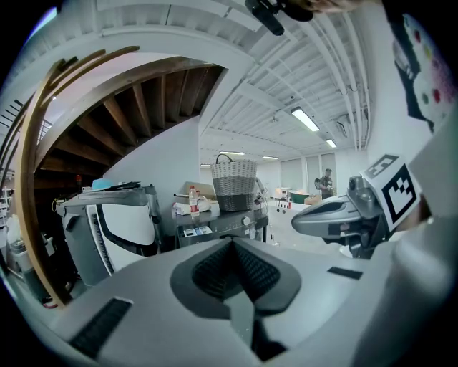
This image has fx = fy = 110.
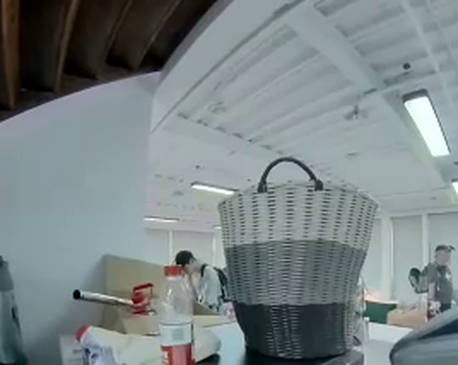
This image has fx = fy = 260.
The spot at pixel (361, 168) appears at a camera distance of 3.69 m.
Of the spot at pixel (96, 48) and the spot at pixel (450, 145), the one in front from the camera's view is the spot at pixel (96, 48).
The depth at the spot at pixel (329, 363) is 0.44 m.
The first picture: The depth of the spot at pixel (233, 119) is 2.44 m.
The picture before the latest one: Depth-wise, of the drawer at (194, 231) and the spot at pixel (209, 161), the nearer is the drawer at (194, 231).
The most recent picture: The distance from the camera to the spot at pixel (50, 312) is 1.24 m.
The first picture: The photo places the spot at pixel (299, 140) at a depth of 3.56 m.
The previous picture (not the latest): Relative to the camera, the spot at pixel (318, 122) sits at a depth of 2.16 m.
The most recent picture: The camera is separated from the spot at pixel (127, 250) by 1.67 m.
